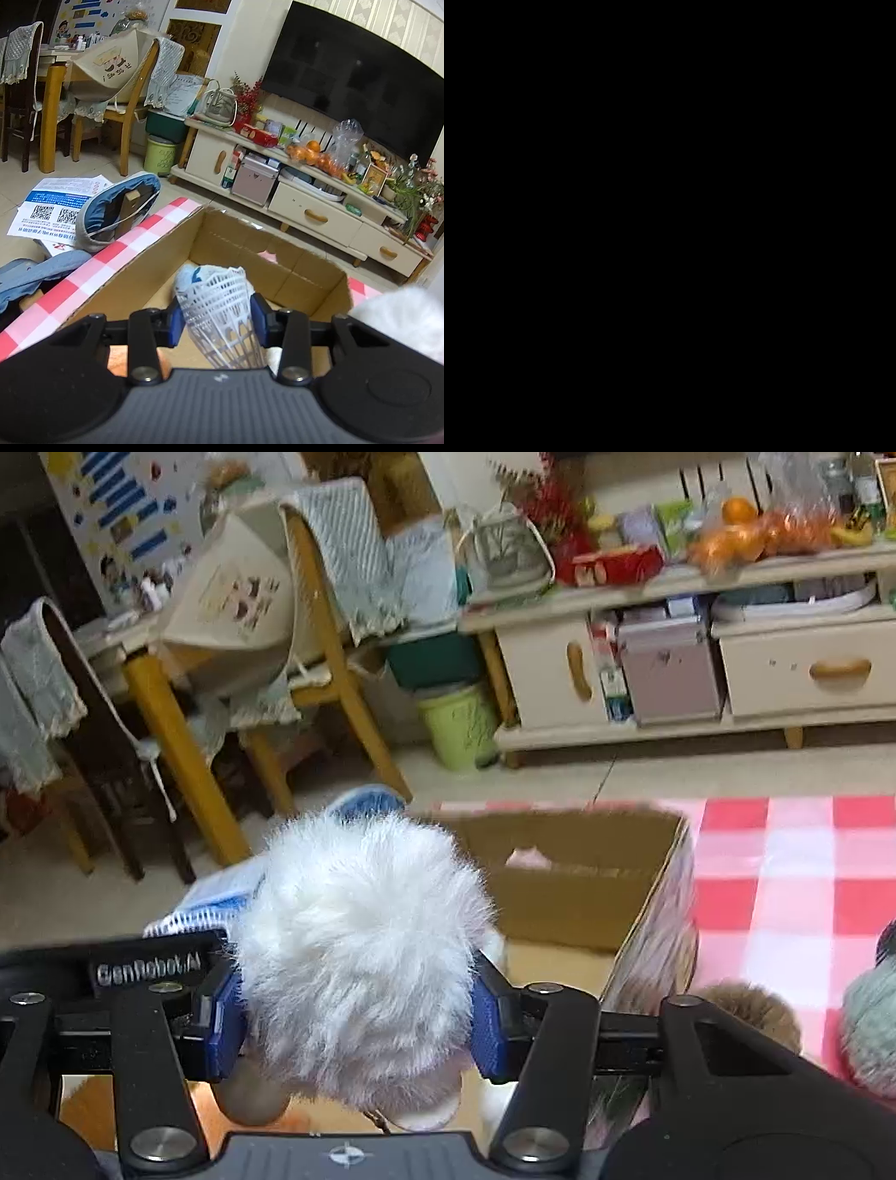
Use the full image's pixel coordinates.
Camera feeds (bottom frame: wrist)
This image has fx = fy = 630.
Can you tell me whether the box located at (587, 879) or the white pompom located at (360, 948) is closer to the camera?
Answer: The white pompom.
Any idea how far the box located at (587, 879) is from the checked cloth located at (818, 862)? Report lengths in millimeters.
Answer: 167 millimeters.
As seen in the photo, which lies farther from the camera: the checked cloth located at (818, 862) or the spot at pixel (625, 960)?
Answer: The checked cloth located at (818, 862).
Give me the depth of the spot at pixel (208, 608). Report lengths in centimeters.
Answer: 136.3 centimeters.
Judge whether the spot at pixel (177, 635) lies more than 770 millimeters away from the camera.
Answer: Yes.
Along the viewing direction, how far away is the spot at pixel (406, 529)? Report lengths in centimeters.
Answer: 165.8 centimeters.
